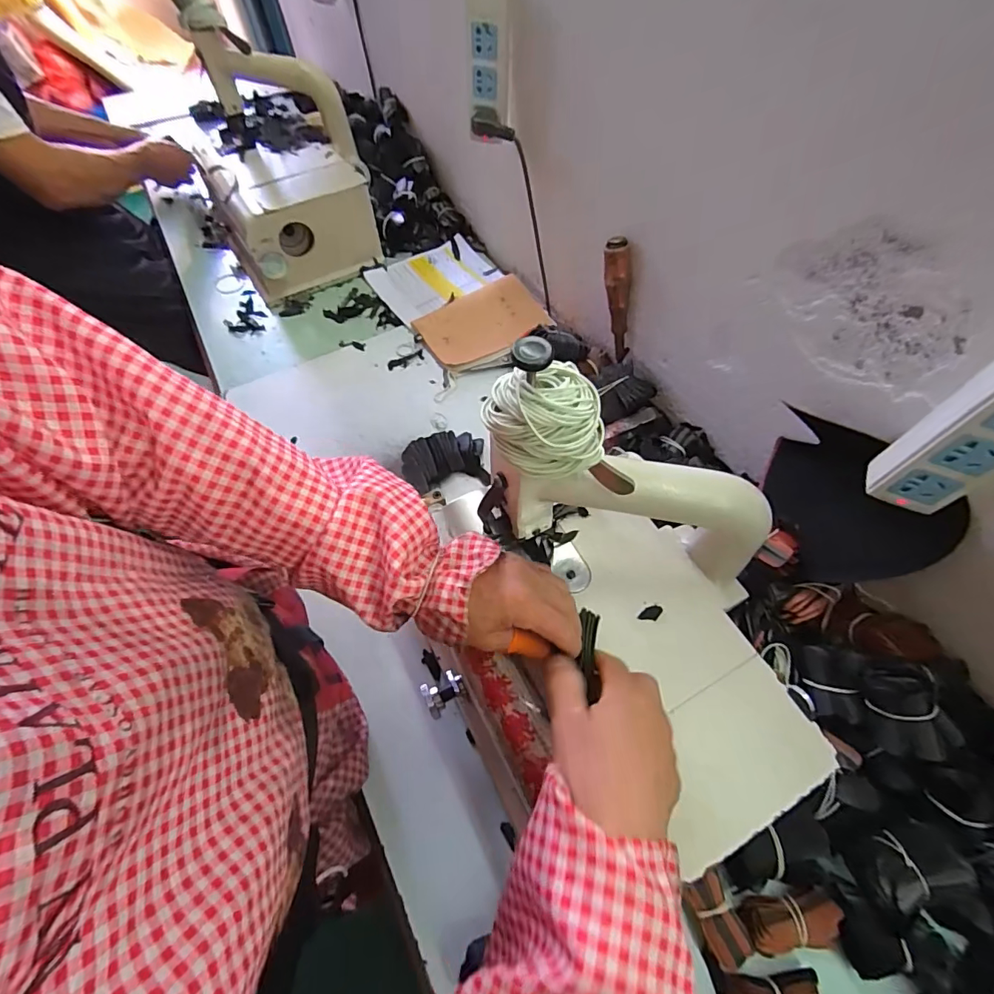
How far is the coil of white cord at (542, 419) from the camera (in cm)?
28.8
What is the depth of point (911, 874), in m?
0.36
